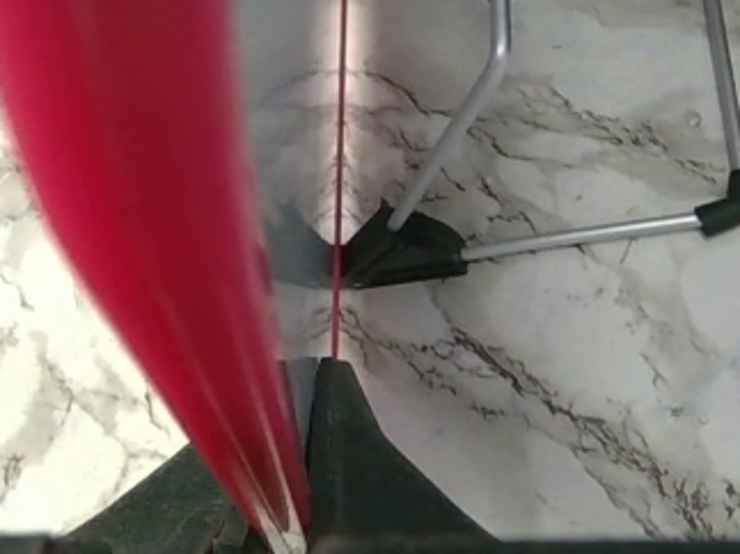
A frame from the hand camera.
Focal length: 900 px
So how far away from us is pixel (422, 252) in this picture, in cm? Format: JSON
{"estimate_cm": 32.3}

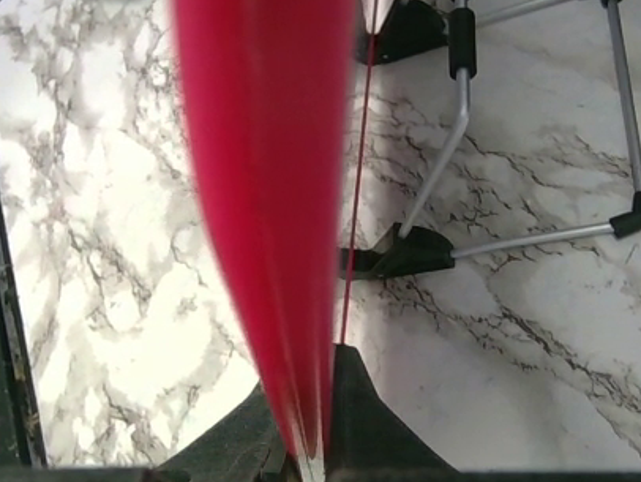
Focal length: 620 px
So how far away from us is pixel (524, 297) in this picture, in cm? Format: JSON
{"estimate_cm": 29.8}

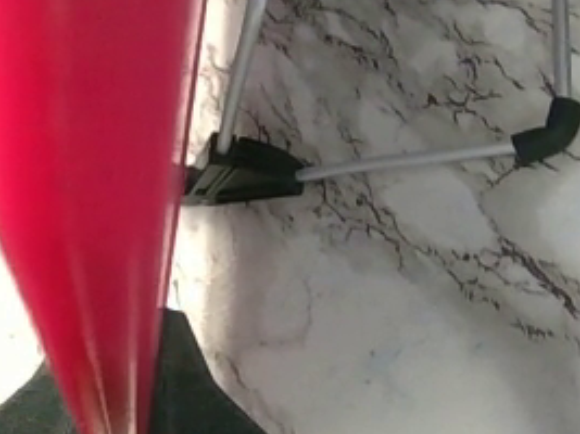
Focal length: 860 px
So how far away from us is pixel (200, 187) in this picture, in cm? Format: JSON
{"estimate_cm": 33.5}

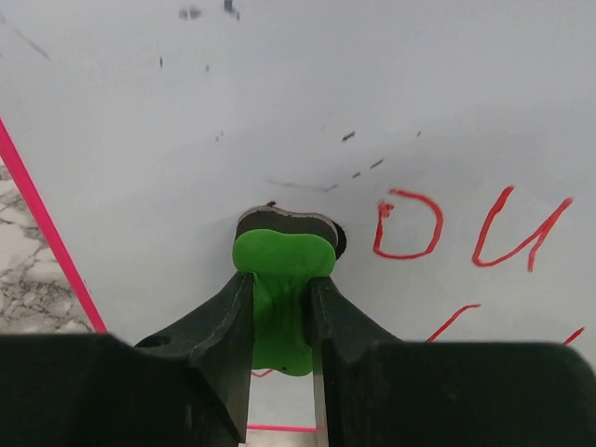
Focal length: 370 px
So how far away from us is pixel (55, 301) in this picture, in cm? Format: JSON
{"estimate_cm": 27.9}

